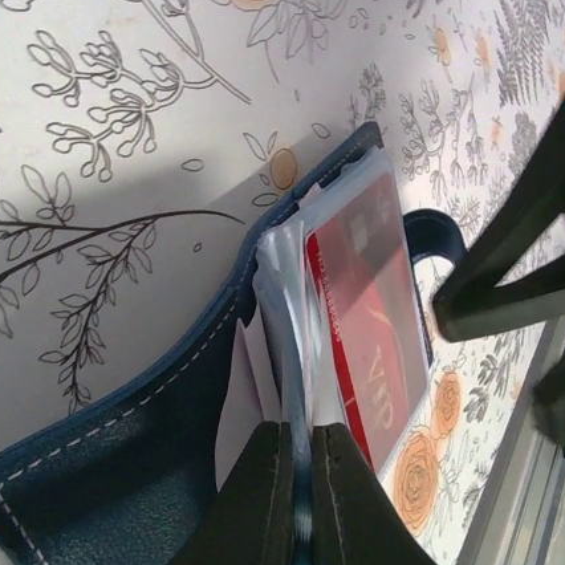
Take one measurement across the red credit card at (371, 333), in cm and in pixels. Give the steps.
Actual size ≈ 7.9 cm
Opposite edges: (347, 205), (393, 446)
Size in the image = √((393 − 347)² + (446 − 205)²) = 245 px
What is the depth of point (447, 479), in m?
0.25
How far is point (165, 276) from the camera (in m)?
0.13
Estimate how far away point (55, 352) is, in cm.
10.8
